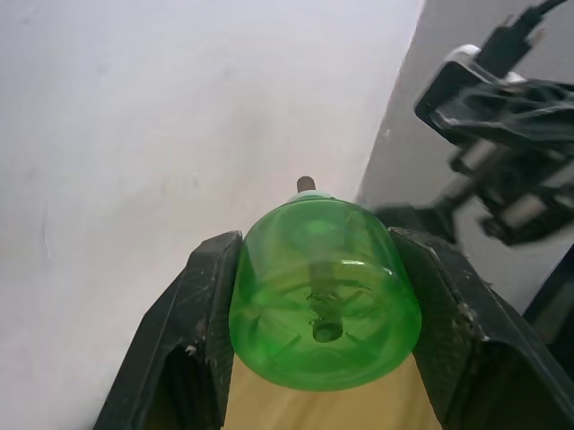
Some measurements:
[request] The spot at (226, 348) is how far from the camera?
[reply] 7.7 cm
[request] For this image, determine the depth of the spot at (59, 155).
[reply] 18.3 cm
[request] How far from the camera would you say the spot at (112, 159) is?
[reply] 21.4 cm
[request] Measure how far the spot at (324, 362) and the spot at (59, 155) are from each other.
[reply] 17.5 cm
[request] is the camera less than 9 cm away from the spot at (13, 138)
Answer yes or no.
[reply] No
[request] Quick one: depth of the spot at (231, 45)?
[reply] 27.1 cm
